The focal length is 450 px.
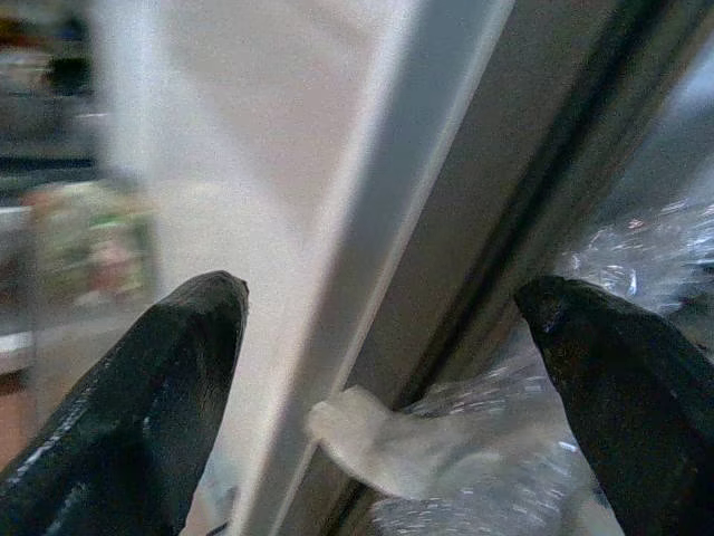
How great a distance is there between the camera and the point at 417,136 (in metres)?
0.110

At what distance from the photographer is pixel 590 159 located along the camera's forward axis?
0.104 m

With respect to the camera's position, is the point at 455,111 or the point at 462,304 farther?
the point at 462,304

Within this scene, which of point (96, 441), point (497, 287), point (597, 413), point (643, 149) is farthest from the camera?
point (497, 287)

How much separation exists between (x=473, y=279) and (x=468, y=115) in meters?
0.047

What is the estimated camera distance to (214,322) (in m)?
0.079

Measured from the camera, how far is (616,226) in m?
0.112

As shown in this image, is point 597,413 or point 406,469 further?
point 406,469

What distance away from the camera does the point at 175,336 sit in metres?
0.066

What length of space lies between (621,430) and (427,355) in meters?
0.073

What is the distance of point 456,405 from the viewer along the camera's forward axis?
13.4 cm

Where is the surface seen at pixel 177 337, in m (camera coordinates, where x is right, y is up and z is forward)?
(-0.026, -0.011, 0.066)

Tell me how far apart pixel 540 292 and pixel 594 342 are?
0.020 metres

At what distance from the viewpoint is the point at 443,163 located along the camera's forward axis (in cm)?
11.4

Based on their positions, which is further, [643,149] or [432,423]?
[432,423]

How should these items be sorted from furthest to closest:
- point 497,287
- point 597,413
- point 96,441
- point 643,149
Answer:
1. point 497,287
2. point 643,149
3. point 597,413
4. point 96,441

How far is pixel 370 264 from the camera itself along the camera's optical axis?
0.130 m

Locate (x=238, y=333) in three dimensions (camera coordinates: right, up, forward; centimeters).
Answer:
(-2.5, -1.6, 9.7)

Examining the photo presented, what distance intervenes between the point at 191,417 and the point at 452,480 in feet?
0.296

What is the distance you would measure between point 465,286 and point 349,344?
0.041 metres

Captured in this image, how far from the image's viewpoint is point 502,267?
12.5 cm

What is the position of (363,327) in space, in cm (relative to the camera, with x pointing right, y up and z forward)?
(0.3, -2.1, 13.9)
